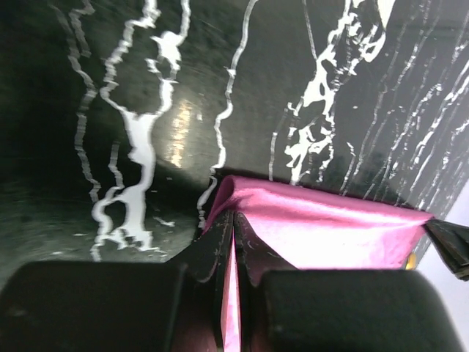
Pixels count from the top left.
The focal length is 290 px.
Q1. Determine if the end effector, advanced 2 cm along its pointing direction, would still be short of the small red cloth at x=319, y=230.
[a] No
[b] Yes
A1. [b]

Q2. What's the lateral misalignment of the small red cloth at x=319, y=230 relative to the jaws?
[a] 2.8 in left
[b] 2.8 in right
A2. [b]

